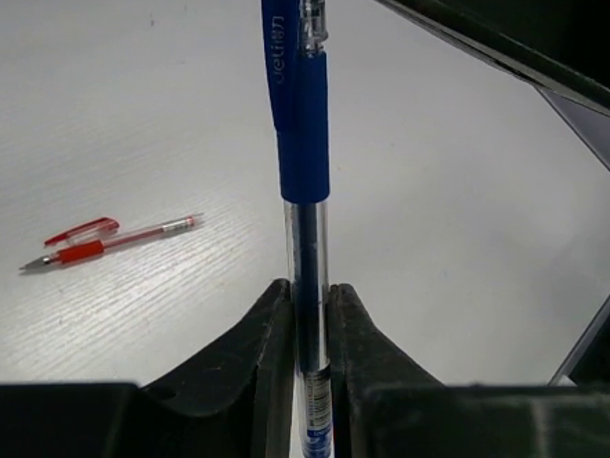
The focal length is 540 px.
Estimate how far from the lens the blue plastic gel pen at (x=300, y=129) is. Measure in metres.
Somewhere near 0.099 metres.
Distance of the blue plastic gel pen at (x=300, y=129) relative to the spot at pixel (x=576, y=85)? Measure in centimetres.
Somewhere around 5.5 centimetres.
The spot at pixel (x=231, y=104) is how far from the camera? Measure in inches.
Approximately 20.2 inches.
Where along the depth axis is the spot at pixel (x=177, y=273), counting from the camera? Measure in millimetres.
414 millimetres from the camera.
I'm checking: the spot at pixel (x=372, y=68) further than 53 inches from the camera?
no
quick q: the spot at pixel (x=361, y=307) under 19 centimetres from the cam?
yes
